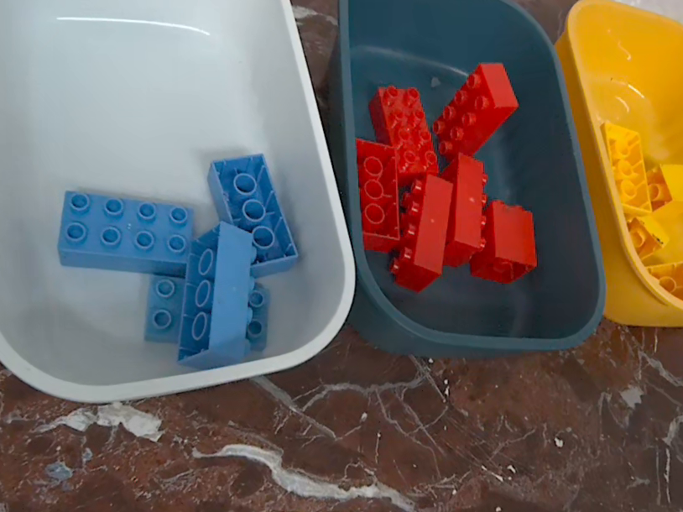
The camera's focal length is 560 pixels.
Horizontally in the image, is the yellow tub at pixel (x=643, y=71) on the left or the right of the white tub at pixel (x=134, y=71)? Right.
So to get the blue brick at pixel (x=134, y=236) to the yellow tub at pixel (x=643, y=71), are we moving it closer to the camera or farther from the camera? Farther.
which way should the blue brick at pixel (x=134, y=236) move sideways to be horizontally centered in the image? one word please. Right.
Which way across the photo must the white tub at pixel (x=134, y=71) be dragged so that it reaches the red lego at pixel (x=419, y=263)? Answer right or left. Right.
